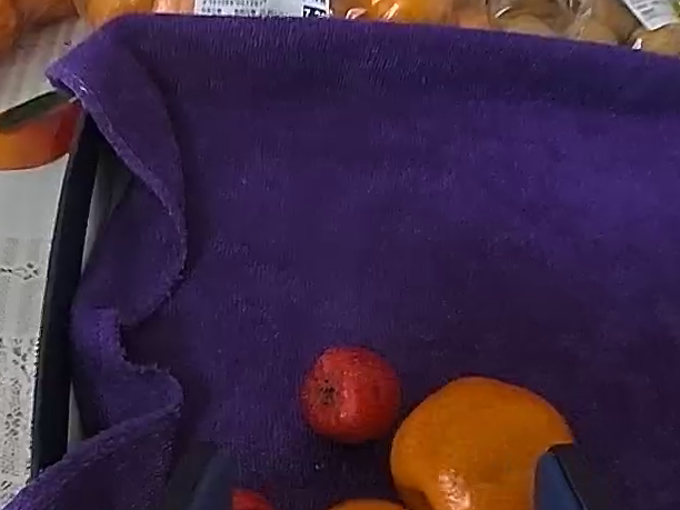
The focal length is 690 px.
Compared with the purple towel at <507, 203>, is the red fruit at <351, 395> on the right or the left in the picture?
left

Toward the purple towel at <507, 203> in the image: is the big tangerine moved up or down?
up

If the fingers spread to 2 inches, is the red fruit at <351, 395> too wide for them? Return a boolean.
false

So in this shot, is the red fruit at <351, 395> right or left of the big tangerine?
left

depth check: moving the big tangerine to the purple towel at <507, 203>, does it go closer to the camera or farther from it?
farther

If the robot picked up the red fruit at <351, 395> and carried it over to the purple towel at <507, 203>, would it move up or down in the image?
up

